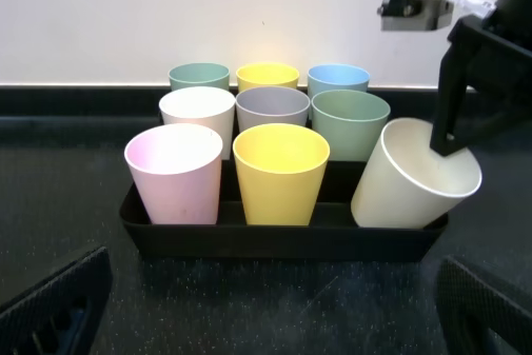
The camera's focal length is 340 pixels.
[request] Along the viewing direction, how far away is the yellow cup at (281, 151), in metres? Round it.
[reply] 0.29 m.
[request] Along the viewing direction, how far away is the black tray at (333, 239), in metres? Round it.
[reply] 0.26 m.
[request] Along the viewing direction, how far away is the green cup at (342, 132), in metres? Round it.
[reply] 0.32 m.
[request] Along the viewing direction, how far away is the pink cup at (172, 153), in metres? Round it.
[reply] 0.29 m.
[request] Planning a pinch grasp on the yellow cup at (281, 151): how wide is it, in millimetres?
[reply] 63 mm.
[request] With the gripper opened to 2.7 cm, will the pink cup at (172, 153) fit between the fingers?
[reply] No.
